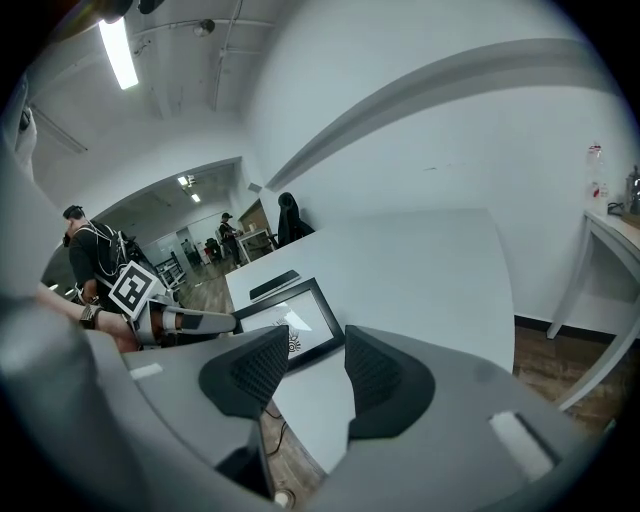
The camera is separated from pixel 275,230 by 8.8 ft.
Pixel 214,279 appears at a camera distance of 11.1 ft.
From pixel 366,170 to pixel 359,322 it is 3.6 ft.
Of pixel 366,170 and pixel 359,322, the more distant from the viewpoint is pixel 366,170.
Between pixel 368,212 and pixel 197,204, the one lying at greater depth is pixel 197,204.
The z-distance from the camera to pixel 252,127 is 5.9 ft.
